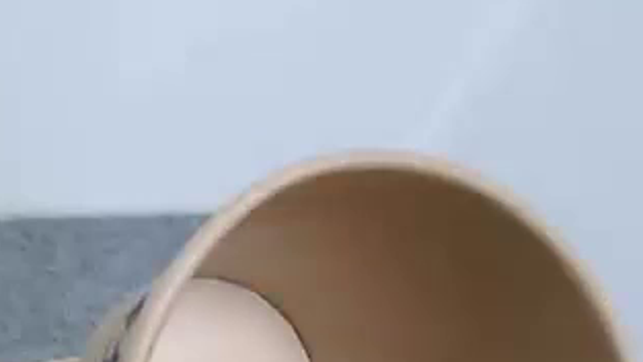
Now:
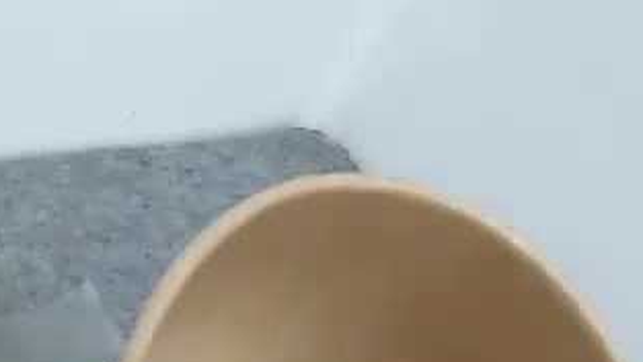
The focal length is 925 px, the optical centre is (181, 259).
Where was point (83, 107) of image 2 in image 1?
[177, 176]
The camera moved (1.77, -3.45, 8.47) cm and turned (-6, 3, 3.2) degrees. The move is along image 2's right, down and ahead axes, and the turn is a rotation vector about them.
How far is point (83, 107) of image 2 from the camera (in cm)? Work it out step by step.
Same point in image 1: (177, 176)
Lens distortion: small
Without the rotation = (177, 176) rotated by (6, -3, -3.2) degrees = (121, 79)
Disparity in x = 121 - 83 = 38 px
Pixels from centre = 121 - 181 = -60 px
Depth = (focal length * move right - pixels from centre * move ahead) / disparity = (925 * 1.77 - (-60) * 8.47) / 38 = (1637.25 - (-508.2)) / 38 = 2145.45 / 38 = 56.5 cm
